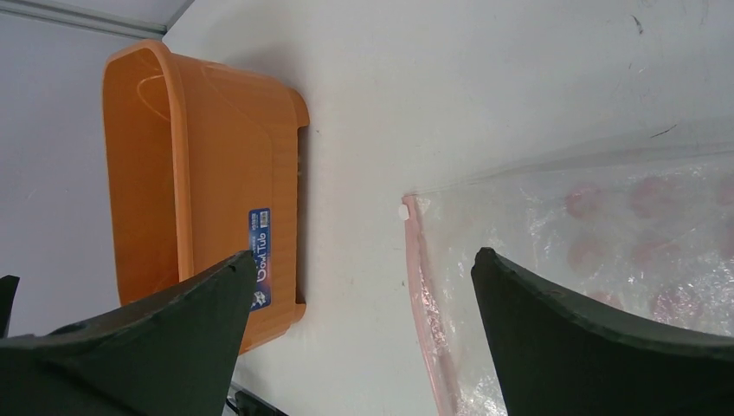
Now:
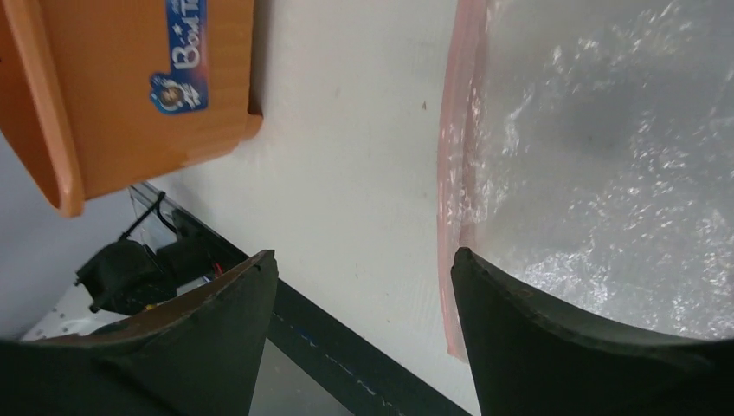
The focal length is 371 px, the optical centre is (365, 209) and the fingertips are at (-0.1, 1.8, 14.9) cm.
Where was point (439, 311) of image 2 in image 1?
out of view
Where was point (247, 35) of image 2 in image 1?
[293, 255]
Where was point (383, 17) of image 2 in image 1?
[371, 236]
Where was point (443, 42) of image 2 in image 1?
[404, 247]
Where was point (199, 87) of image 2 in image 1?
[265, 291]
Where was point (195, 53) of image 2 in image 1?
[263, 272]
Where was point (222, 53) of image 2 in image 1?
[278, 268]
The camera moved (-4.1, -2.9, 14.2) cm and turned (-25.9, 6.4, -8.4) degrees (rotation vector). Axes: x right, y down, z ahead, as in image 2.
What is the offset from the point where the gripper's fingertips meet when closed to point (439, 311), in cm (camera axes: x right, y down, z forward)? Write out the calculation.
Match in image 1: out of view, so can't triangulate
Depth by eye ≈ 28.8 cm
Right of the camera = (x - centre x) · depth / focal length = (439 - 365) · 28.8 / 371 = 5.7 cm
Down from the camera = (y - centre y) · depth / focal length = (311 - 209) · 28.8 / 371 = 7.9 cm
Offset = (right, down, depth) - fingertips = (5.7, 7.9, 28.8) - (-0.1, 1.8, 14.9) = (5.8, 6.1, 13.9) cm
Between the fingers? no
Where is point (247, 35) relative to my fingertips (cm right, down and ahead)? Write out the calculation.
Match in image 1: (293, 255)
Lens distortion: small
Corrected for the turn = (293, 255) rotated by (25.9, -6.4, 8.4) degrees = (250, 66)
Disparity in y = 66 - 35 = 31 px
Pixels from centre = 66 - 209 = -143 px
Depth = (focal length · move down - pixels from centre · move ahead) / disparity = (371 · (-2.9) - (-143) · 14.2) / 31 = (-1075.9 - (-2030.6)) / 31 = 954.7 / 31 = 30.8 cm
Right of the camera = (x - centre x) · depth / focal length = (247 - 365) · 30.8 / 371 = -9.8 cm
Down from the camera = (y - centre y) · depth / focal length = (35 - 209) · 30.8 / 371 = -14.4 cm
Offset = (right, down, depth) - fingertips = (-9.8, -14.4, 30.8) - (-0.1, 1.8, 14.9) = (-9.7, -16.2, 15.9) cm
Between the fingers? no
